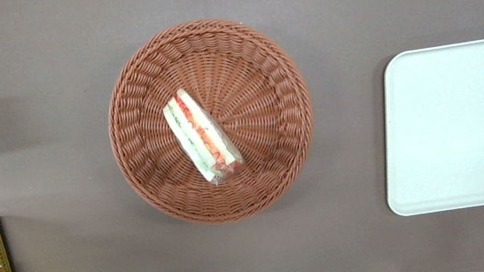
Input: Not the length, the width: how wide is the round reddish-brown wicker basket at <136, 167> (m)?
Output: 0.289 m.
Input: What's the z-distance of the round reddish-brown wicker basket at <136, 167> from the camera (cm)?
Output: 52.4 cm.
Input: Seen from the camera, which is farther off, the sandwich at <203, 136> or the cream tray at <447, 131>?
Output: The cream tray.
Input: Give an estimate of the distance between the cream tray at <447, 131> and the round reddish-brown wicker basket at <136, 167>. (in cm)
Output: 49.4 cm.
